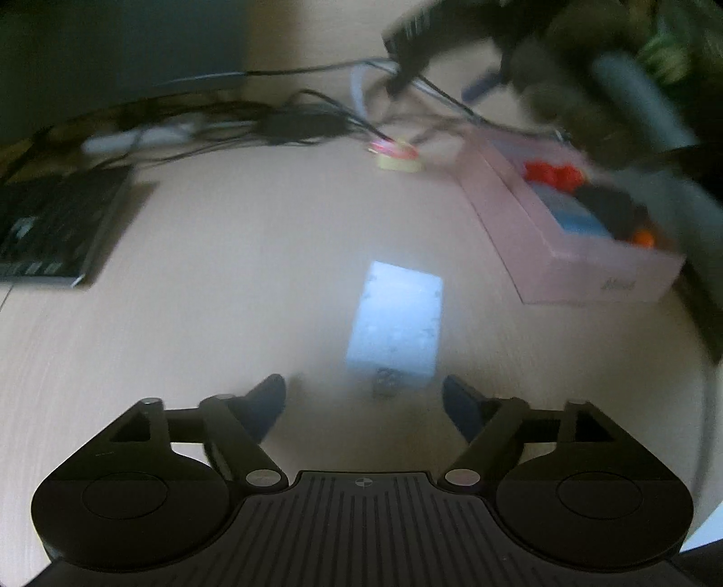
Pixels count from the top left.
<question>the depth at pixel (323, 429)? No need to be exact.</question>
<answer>16 cm</answer>
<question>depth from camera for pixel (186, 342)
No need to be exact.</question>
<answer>18 cm</answer>
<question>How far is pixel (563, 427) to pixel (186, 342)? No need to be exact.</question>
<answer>19 cm</answer>
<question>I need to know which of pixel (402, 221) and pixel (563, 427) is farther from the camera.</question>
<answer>pixel (402, 221)</answer>
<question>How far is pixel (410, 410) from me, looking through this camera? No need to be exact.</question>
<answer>17 cm</answer>
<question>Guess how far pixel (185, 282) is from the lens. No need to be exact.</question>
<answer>21 cm</answer>
